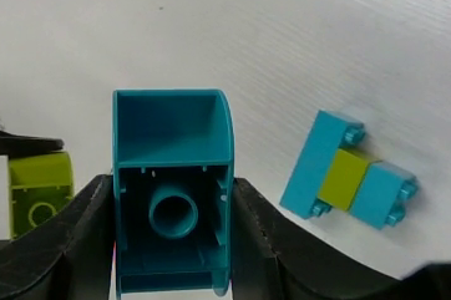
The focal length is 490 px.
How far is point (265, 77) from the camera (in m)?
0.340
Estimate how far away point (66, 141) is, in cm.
45.7
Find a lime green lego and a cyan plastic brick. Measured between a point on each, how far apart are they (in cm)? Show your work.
Lime green lego: pixel (348, 167), depth ≈ 27.6 cm
Cyan plastic brick: pixel (390, 186), depth ≈ 26.2 cm
Gap in the image plane ≈ 2.0 cm
Depth gap = 27.6 - 26.2 = 1.4 cm
Straight-line distance = √(gap in the image plane² + depth gap²) = √(2.0² + 1.4²) = 2.4 cm
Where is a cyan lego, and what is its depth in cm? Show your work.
Location: (171, 133)
Edges: (173, 90), (173, 289)
Span in the image = 289 - 90 = 199 px
Actual span ≈ 5.7 cm
Depth = focal length · actual span / span in the image = 490 · 5.7 / 199 = 14.0 cm
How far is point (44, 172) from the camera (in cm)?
24.7
